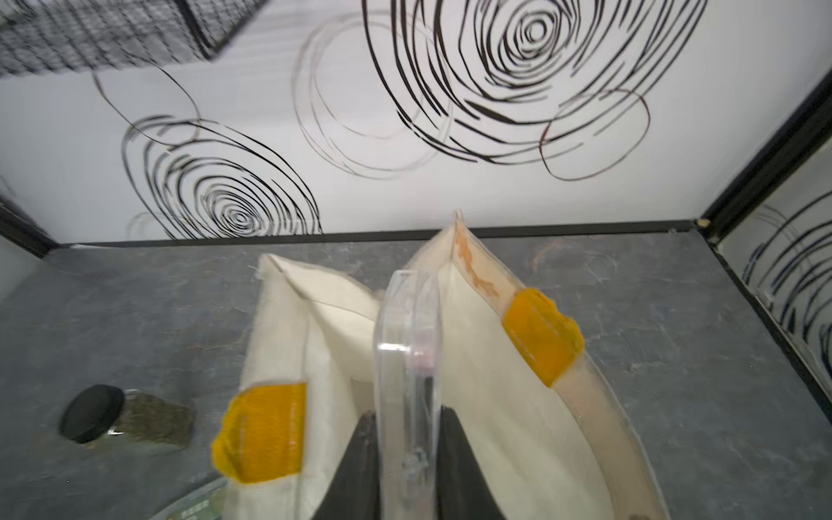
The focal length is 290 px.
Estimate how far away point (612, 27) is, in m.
0.286
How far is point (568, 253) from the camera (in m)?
0.416
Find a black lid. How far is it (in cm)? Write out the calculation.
Pixel: (91, 414)
Opposite edges: (74, 398), (109, 428)
Size in pixels = √((109 - 74)² + (428 - 398)²) = 46 px
Actual size ≈ 4.2 cm
Distance = focal length × actual size / size in pixels = 290 × 4.2 / 46 = 26.5 cm
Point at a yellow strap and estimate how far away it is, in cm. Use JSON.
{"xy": [258, 445], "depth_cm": 13.3}
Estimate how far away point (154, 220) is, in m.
0.540
